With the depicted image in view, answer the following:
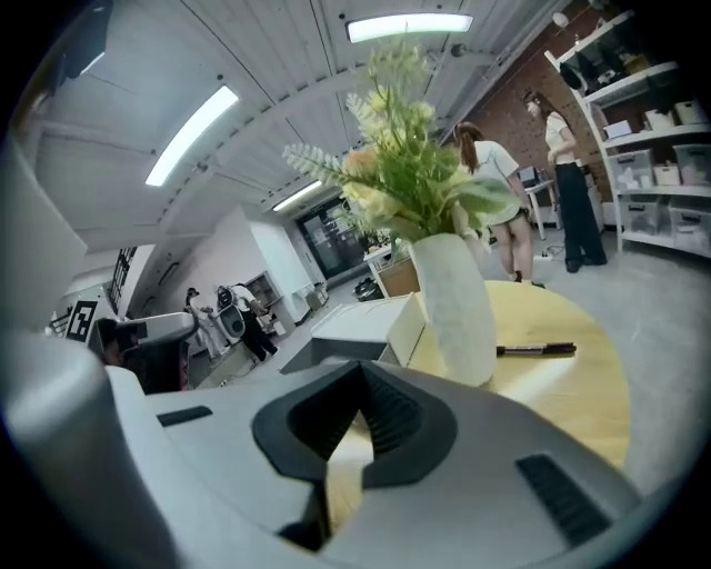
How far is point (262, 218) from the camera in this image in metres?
3.461

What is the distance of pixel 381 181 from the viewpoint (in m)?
0.126

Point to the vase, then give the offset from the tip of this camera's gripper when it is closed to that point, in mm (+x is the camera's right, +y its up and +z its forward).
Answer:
[456,299], offset (94, 35, 34)

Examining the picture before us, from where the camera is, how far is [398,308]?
32.7cm

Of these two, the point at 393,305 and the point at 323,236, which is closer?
the point at 393,305

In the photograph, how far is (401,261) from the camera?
2042 millimetres

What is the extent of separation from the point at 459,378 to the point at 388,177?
0.755 ft

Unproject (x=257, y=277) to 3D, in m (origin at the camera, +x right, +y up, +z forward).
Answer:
(-2.039, 0.044, 2.965)

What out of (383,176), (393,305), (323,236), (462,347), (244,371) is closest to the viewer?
(383,176)

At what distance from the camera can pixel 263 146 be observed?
1.835 m

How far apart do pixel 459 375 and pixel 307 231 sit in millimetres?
5299

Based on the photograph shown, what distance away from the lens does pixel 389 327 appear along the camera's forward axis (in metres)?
0.261

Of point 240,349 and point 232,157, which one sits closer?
point 232,157

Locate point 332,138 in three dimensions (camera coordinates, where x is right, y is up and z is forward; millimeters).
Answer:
(-508, 2510, 2430)

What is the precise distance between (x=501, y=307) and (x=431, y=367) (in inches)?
7.55

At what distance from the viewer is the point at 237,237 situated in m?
2.905

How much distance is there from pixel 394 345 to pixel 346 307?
0.240 metres

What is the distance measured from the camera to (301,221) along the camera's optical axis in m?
4.858
